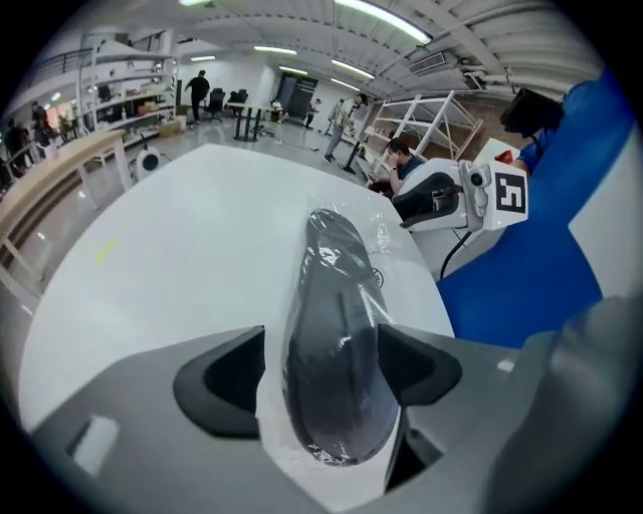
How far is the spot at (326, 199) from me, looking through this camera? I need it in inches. About 12.7in.
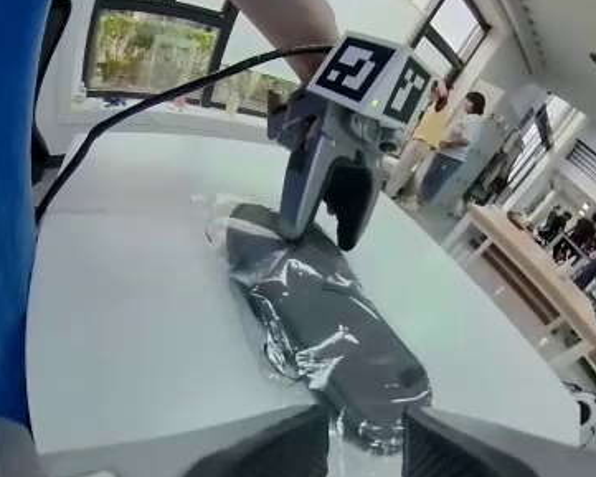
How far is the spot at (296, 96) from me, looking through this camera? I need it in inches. About 8.3in.
